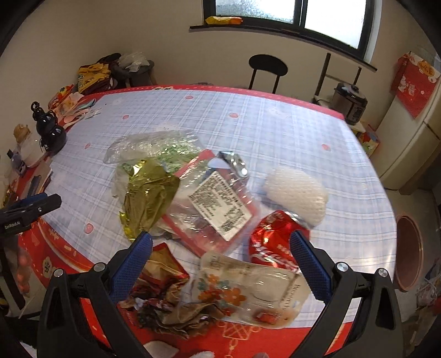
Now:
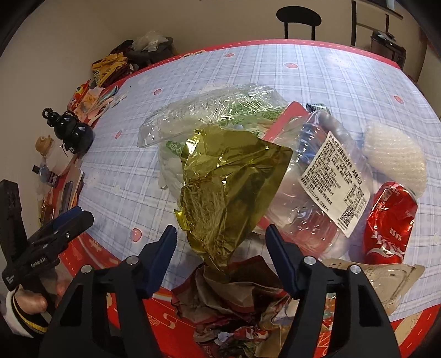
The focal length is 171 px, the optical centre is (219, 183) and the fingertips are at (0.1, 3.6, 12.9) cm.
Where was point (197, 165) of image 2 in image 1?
[136, 181]
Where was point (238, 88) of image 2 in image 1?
[176, 134]
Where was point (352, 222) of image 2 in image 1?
[232, 231]
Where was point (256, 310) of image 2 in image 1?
[164, 287]
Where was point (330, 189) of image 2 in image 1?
[213, 206]
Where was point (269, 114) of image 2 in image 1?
[190, 155]
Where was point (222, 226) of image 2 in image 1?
[142, 221]
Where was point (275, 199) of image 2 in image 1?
[174, 207]
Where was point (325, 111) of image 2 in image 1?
[231, 157]
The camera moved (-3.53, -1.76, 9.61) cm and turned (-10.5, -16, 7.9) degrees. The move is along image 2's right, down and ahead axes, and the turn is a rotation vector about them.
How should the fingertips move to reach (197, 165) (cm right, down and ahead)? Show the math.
Match in image 1: (136, 181)
Lens distortion: too large to triangulate
Depth by eye ~ 13.9 cm
Right of the camera = (x - centre x) * depth / focal length = (197 - 219) * 13.9 / 171 = -1.8 cm
Down from the camera = (y - centre y) * depth / focal length = (165 - 183) * 13.9 / 171 = -1.5 cm
From the fingertips = (right, down, depth) - fingertips = (-1.8, -1.5, 13.9) - (0.1, 3.6, 12.9) = (-1.9, -5.1, 1.0) cm
Would closing now pinch that exact spot? no
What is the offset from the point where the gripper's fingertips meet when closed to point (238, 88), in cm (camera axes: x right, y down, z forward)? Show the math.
Match in image 1: (176, 134)
Lens distortion: too large to triangulate
Depth by eye ~ 18.2 cm
Right of the camera ~ 2.3 cm
Down from the camera ~ -11.5 cm
From the fingertips = (right, down, depth) - fingertips = (2.3, -11.5, 18.2) - (0.1, 3.6, 12.9) = (2.2, -15.1, 5.3) cm
Would closing now pinch that exact spot? no
